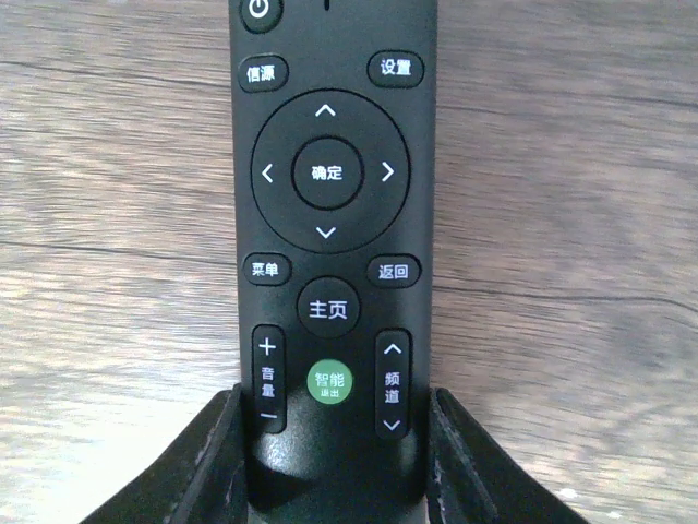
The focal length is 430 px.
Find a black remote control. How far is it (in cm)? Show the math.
Position in the image: (335, 75)
Edge pixels: (238, 261), (431, 261)
Apparent size = 431 − 238 = 193 px
Physical size ≈ 3.6 cm
Distance = focal length × physical size ÷ apparent size = 430 × 3.6 ÷ 193 = 8.0 cm
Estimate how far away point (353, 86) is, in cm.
7.4
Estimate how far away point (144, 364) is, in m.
0.106
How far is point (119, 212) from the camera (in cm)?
10.1
